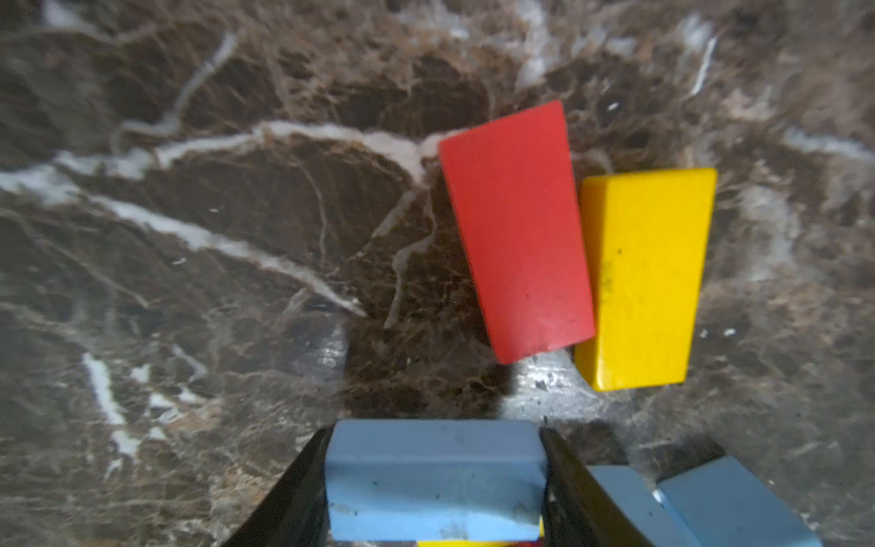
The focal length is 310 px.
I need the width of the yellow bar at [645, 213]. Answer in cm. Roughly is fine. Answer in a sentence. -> The physical width of the yellow bar at [645, 213] comes out to 3 cm.
